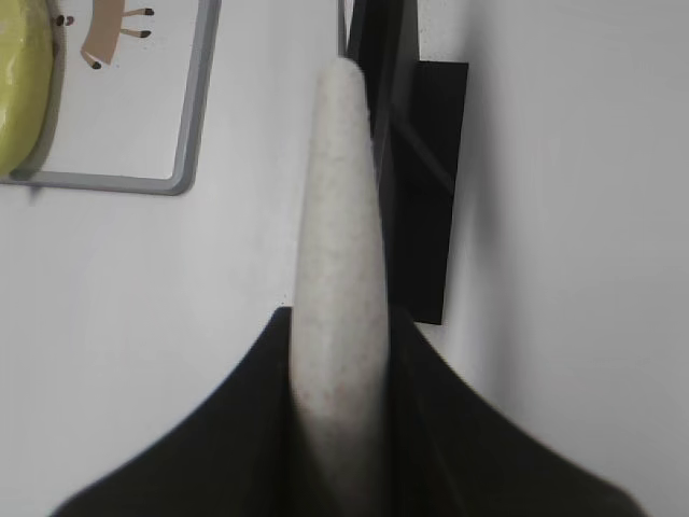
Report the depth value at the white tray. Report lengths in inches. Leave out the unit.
13.5
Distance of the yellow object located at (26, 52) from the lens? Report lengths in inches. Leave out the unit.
13.1
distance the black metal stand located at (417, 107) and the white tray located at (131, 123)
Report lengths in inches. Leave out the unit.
7.2
